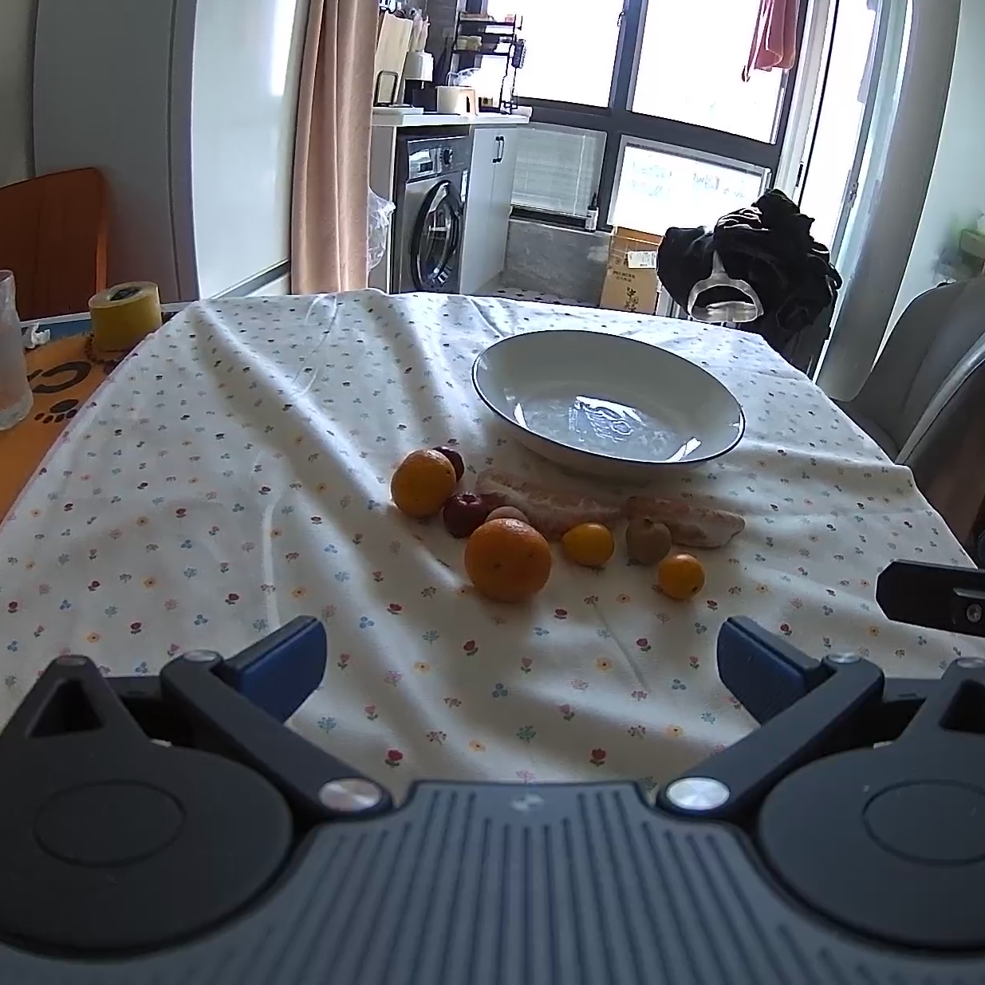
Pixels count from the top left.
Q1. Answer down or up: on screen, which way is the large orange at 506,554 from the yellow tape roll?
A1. down

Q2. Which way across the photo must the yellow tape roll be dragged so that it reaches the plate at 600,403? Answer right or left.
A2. right

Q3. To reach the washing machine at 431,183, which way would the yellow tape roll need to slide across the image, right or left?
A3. right

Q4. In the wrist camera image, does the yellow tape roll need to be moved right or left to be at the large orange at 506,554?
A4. right

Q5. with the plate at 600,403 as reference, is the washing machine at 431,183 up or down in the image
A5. up

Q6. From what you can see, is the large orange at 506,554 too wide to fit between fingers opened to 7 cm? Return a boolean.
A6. False

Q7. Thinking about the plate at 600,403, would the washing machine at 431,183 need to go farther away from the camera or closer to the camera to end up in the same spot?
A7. closer

